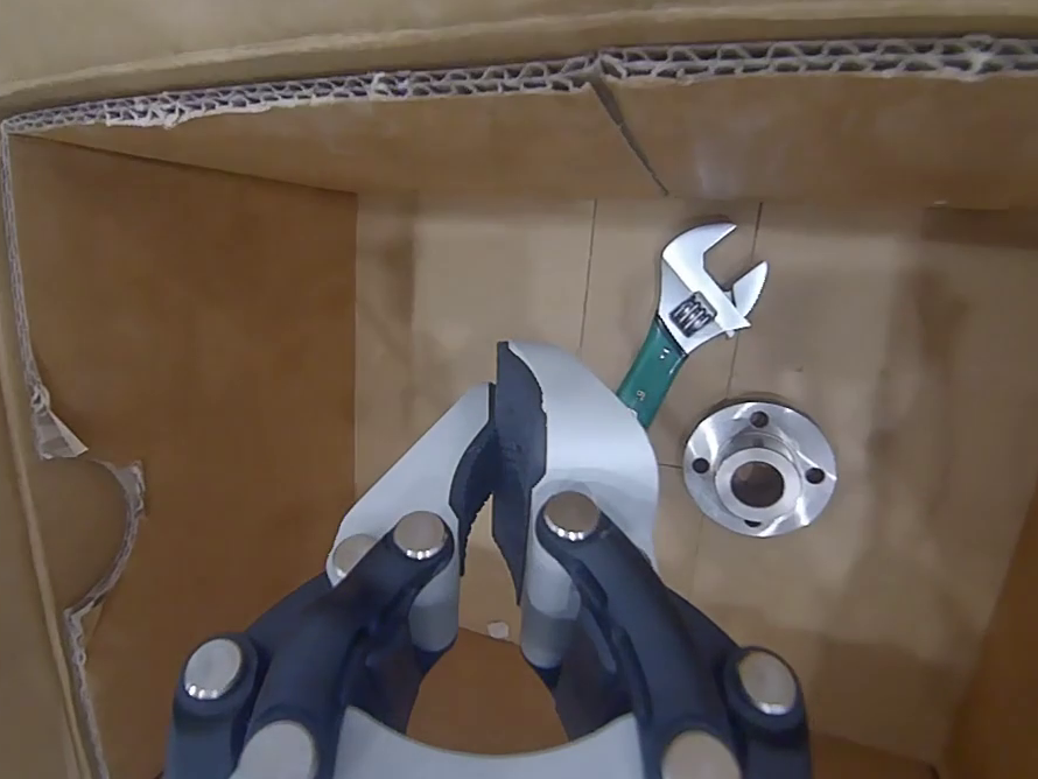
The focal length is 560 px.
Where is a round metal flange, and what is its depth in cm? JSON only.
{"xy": [759, 465], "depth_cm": 21.5}
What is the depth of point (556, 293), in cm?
24.5
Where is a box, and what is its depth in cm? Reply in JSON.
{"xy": [339, 98], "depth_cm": 9.6}
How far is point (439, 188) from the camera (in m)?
0.227
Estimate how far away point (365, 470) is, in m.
0.302
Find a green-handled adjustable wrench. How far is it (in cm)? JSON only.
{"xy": [696, 311], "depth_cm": 21.8}
